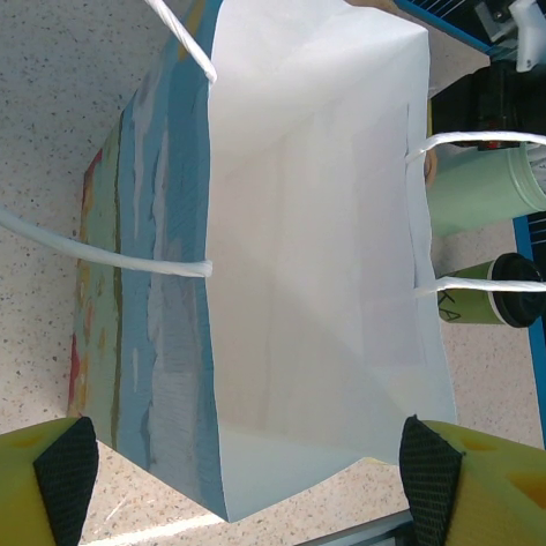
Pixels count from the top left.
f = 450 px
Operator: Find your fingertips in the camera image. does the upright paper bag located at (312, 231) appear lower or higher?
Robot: higher
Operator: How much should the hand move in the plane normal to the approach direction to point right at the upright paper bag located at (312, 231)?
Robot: right by 38 millimetres, down by 29 millimetres
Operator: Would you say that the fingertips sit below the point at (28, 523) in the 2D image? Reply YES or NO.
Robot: NO
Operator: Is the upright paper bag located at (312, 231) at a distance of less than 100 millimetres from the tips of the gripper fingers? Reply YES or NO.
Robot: NO
